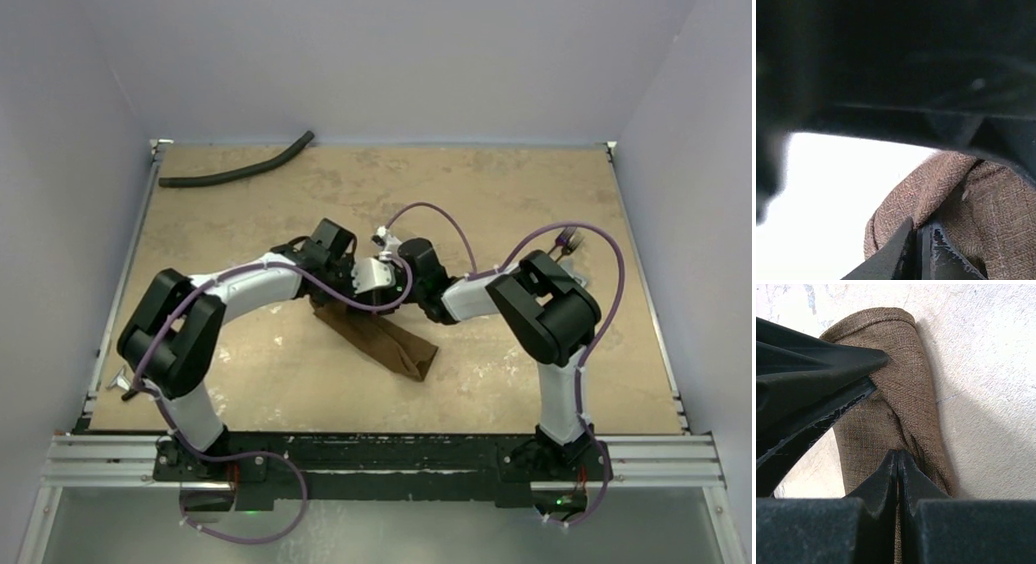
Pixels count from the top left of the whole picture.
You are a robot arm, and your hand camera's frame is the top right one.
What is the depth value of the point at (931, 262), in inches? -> 4 inches.
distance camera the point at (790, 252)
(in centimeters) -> 22 centimeters.
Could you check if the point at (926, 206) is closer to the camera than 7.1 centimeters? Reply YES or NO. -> NO.
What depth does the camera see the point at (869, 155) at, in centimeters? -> 17 centimeters.
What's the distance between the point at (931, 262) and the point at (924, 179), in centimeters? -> 4 centimeters.
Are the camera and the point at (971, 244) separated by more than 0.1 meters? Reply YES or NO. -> YES.
